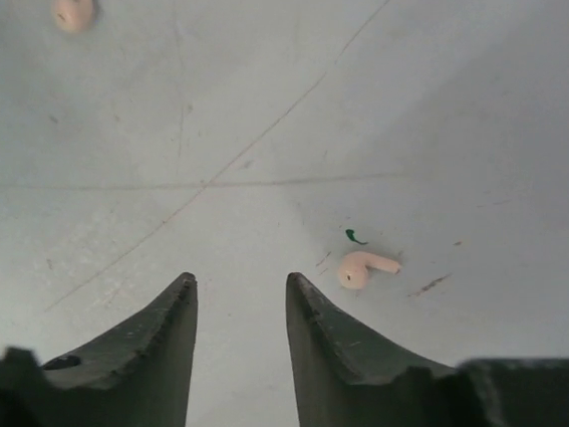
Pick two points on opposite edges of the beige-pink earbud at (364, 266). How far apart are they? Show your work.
Actual size ≈ 2.5 cm
Edges: (339, 278), (384, 258)
Size in pixels = √((384 - 339)² + (278 - 258)²) = 49 px
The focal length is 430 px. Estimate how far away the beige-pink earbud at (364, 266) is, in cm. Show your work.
Depth = focal length · actual size / size in pixels = 430 · 2.5 / 49 = 21.9 cm
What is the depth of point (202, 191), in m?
0.218
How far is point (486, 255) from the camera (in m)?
0.214
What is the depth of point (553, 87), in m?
0.198
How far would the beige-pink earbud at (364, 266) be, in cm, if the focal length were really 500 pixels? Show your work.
Depth = focal length · actual size / size in pixels = 500 · 2.5 / 49 = 25.5 cm
